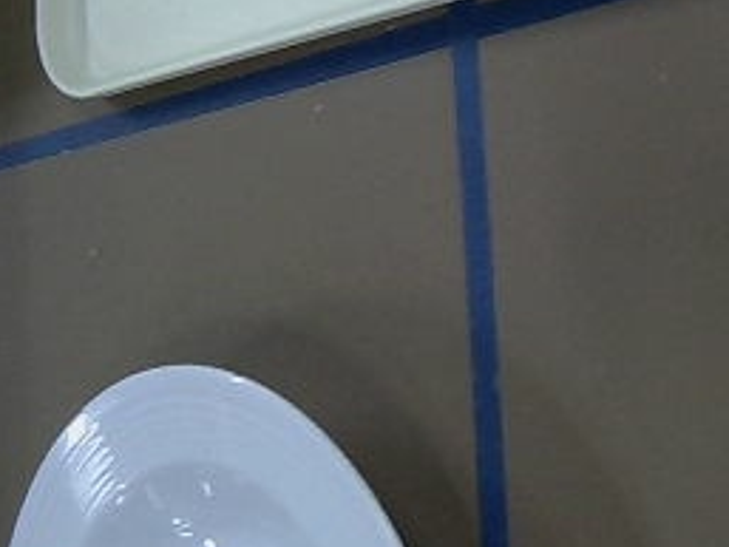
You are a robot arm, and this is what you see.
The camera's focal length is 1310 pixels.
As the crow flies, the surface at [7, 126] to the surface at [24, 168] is 2.4 centimetres.
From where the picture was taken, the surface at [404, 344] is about 38.5 centimetres away.
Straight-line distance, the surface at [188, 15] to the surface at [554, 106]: 16.5 centimetres.
